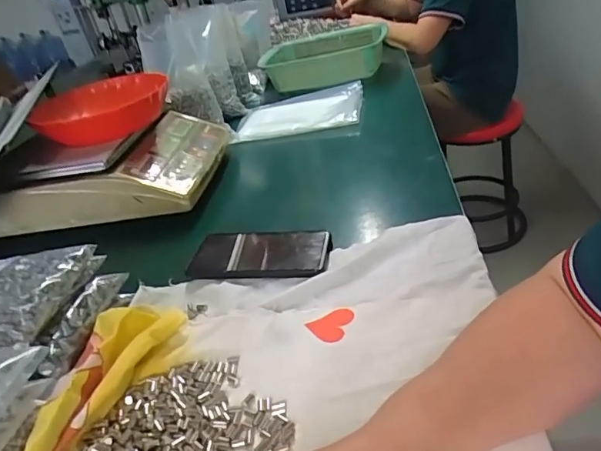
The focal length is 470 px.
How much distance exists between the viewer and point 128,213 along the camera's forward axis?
0.689 m

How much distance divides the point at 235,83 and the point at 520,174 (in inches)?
41.44

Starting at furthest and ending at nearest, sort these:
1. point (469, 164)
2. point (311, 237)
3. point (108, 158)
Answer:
point (469, 164), point (108, 158), point (311, 237)

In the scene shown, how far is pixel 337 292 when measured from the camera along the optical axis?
19.06 inches

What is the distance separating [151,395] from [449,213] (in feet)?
1.228

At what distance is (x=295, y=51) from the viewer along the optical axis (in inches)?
44.96

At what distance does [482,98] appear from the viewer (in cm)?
135.8

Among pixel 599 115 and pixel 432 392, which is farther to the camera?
pixel 599 115

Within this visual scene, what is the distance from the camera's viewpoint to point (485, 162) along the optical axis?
5.876ft

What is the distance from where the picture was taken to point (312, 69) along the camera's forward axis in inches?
41.88

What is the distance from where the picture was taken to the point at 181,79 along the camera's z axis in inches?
38.70

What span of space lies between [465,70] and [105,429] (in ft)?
4.066

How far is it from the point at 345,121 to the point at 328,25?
777 millimetres

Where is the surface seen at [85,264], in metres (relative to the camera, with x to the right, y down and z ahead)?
(-0.215, 0.039, 0.493)

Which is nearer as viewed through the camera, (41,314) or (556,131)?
(41,314)

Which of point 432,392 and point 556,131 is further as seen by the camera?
point 556,131

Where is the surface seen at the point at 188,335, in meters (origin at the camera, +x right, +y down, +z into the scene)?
(-0.110, 0.110, 0.476)

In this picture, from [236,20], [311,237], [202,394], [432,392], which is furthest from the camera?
[236,20]

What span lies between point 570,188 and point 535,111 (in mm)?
373

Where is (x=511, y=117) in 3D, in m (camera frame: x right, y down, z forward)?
(0.656, -0.336, 1.406)

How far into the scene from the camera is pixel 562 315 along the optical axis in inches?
12.26

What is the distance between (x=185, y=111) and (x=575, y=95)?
131.9cm

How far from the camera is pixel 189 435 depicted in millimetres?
373
